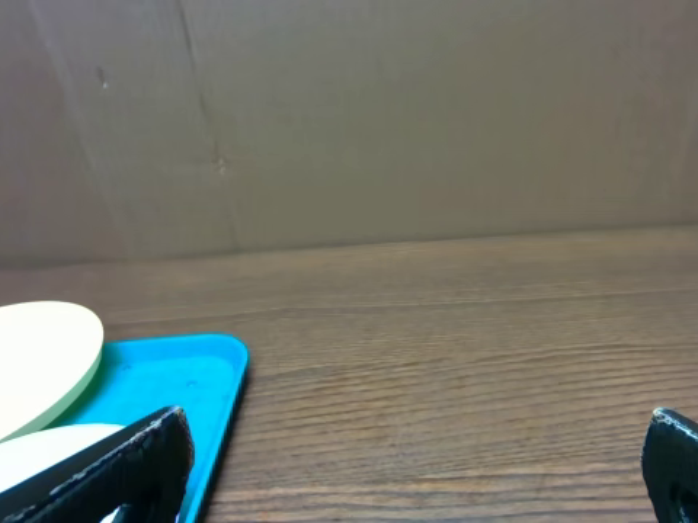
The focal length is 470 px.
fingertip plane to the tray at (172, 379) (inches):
9.6
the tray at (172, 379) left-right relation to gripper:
left
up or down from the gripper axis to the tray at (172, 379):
down
